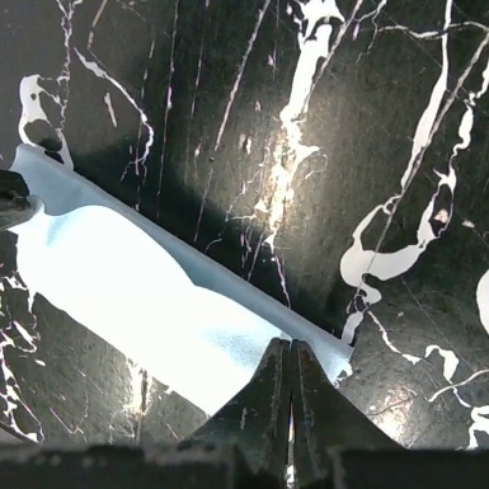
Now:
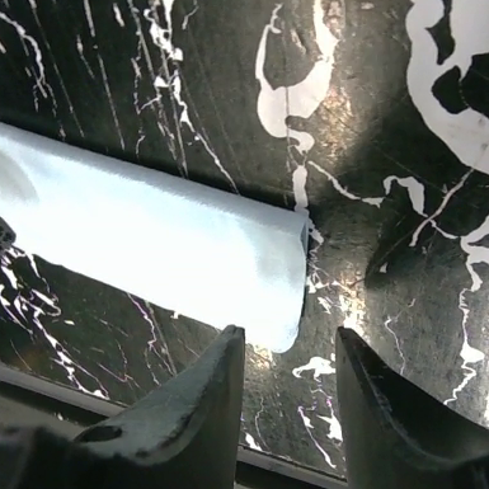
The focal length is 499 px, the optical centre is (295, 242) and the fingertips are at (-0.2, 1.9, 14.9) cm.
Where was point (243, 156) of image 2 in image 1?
[309, 287]
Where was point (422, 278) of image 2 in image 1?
[427, 429]
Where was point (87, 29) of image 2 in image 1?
[211, 143]
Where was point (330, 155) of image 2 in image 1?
[390, 313]
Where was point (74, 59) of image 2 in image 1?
[185, 158]
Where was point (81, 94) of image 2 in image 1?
[176, 186]
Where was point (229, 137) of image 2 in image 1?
[304, 269]
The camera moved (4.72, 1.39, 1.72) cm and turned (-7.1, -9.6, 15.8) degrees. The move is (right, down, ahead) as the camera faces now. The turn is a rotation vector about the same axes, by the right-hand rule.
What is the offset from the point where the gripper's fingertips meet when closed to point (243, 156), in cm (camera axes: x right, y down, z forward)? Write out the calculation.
Same point in image 1: (309, 287)
Lens distortion: small
Corrected for the turn = (309, 287) rotated by (7.1, 9.6, -15.8) degrees = (396, 209)
Shift in x = 396 - 243 = 153 px
Pixels from centre = 396 - 295 = 101 px
Depth = (focal length * move right - pixels from centre * move ahead) / shift = (499 * 4.72 - 101 * 1.72) / 153 = (2355.28 - 173.72) / 153 = 2181.56 / 153 = 14.3 cm
Right of the camera = (x - centre x) * depth / focal length = (243 - 295) * 14.3 / 499 = -1.5 cm
Down from the camera = (y - centre y) * depth / focal length = (156 - 242) * 14.3 / 499 = -2.5 cm
From the fingertips = (right, down, depth) - fingertips = (-1.5, -2.5, 14.3) - (-0.2, 1.9, 14.9) = (-1.3, -4.4, -0.6) cm
Between the fingers? no
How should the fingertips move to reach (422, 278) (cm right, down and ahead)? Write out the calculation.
Same point in image 1: (427, 429)
Lens distortion: small
Corrected for the turn = (427, 429) rotated by (7.1, 9.6, -15.8) degrees = (555, 317)
Shift in x = 555 - 422 = 133 px
Pixels from centre = 555 - 295 = 260 px
Depth = (focal length * move right - pixels from centre * move ahead) / shift = (499 * 4.72 - 260 * 1.72) / 133 = (2355.28 - 447.2) / 133 = 1908.08 / 133 = 14.3 cm
Right of the camera = (x - centre x) * depth / focal length = (422 - 295) * 14.3 / 499 = 3.6 cm
Down from the camera = (y - centre y) * depth / focal length = (278 - 242) * 14.3 / 499 = 1.0 cm
From the fingertips = (right, down, depth) - fingertips = (3.6, 1.0, 14.3) - (-0.2, 1.9, 14.9) = (3.8, -0.9, -0.6) cm
Between the fingers? maybe
